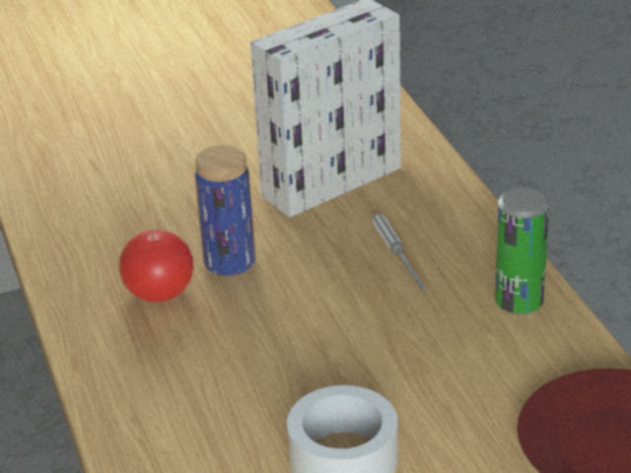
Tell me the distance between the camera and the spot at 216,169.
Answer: 1.65 meters
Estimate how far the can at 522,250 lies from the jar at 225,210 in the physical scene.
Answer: 0.33 meters
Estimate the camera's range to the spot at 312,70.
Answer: 1.74 meters
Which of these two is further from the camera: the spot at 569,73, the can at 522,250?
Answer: the spot at 569,73
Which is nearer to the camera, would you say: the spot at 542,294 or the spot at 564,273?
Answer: the spot at 542,294
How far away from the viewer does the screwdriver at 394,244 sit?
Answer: 1.74 meters
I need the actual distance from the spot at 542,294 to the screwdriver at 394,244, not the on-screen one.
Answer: 0.19 meters
